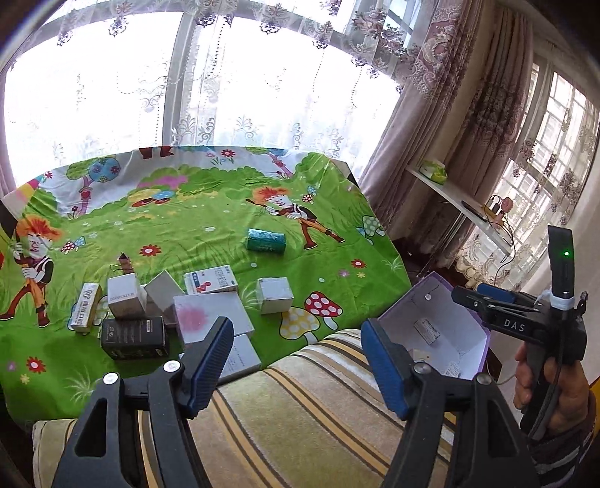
<question>Work out which of the spot at (x=449, y=141) and the spot at (x=225, y=371) is closer to the camera.</question>
<answer>the spot at (x=225, y=371)</answer>
<question>How much distance separates the camera from the spot at (x=278, y=170)?</question>
<answer>around 68 centimeters</answer>
<question>Distance of the spot at (x=118, y=318) from camera < 9 centimeters? True or false?</question>
<answer>false</answer>
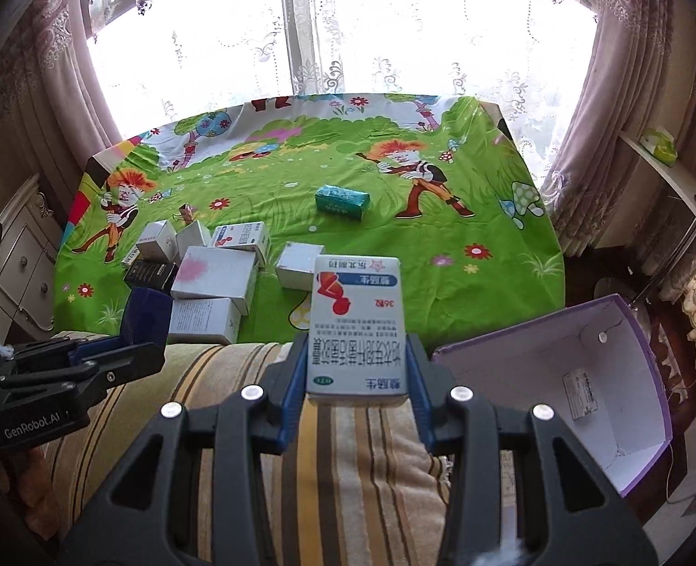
<question>Work out which of the spot at (x=232, y=135) and the spot at (x=546, y=196) is closer to the camera.</question>
<answer>the spot at (x=232, y=135)</answer>
<question>How much distance separates the camera from the spot at (x=465, y=189)?</question>
<answer>around 41 centimeters</answer>
<question>Distance of the spot at (x=318, y=350) from camera < 30 centimeters? True or false?</question>
<answer>true</answer>
